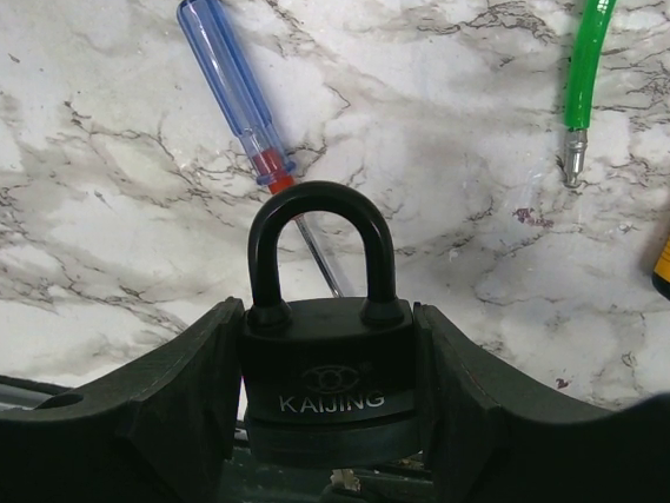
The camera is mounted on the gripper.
Okay, how far behind the spot at pixel [423, 81] does the spot at pixel [528, 335] sit (centimeters)?
6.3 cm

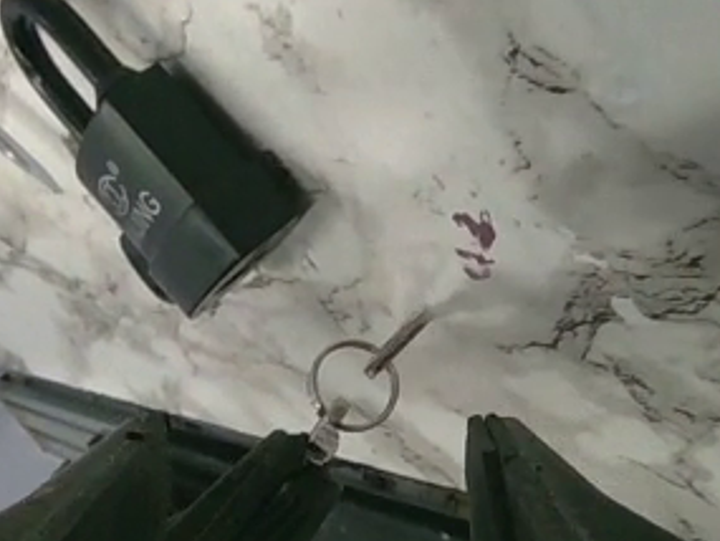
Okay, how far behind the spot at pixel [506, 137] does the spot at pixel [625, 456] sit (centimeters)?
4.4 cm

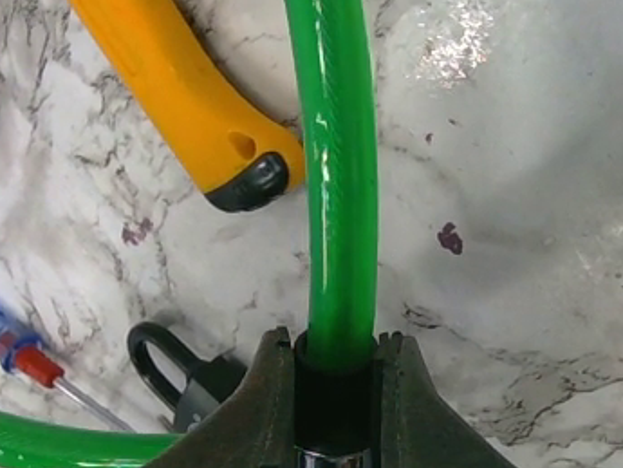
Okay, how far behind the spot at pixel [286, 174] does the spot at pixel [268, 284] sit (centimeters)?
6.0 cm

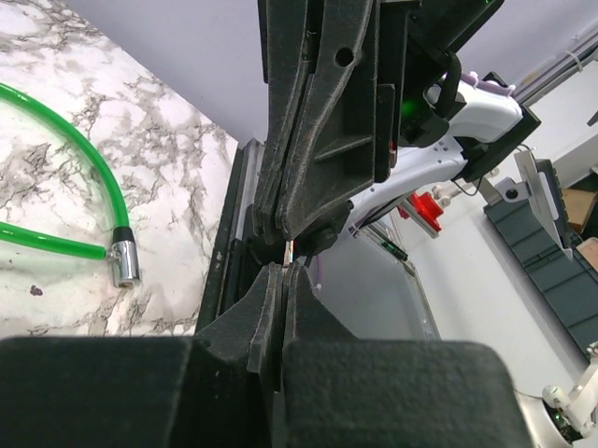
Okay, how far behind the spot at pixel [226, 326] does the spot at pixel [194, 235] sit (centimeters)?
36.9 cm

